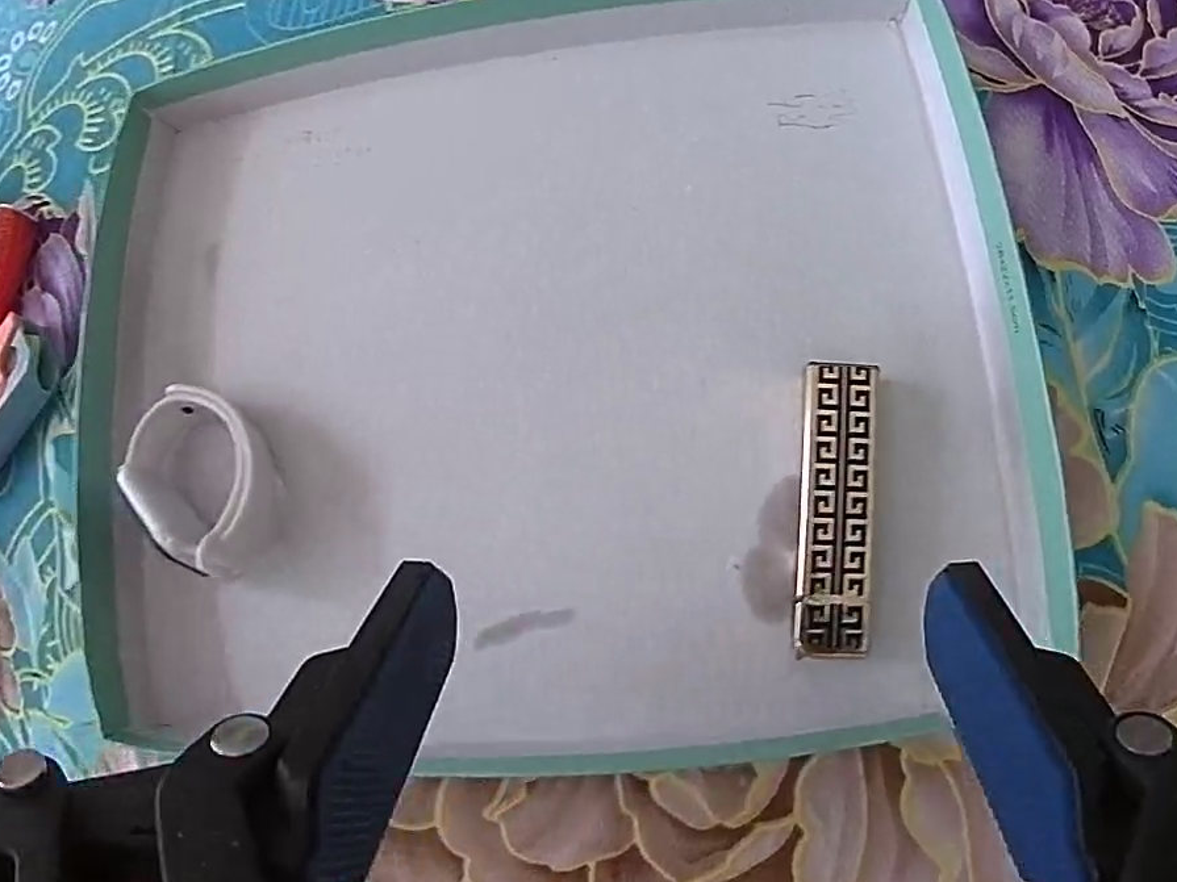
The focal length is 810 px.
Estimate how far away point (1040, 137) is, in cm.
24.8
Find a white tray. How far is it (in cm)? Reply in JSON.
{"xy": [516, 278], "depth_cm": 24.2}
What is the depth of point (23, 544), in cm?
22.7
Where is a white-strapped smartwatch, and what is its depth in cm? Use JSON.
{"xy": [224, 551], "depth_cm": 20.0}
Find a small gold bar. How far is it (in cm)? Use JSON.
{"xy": [830, 622], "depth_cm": 20.0}
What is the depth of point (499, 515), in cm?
22.6
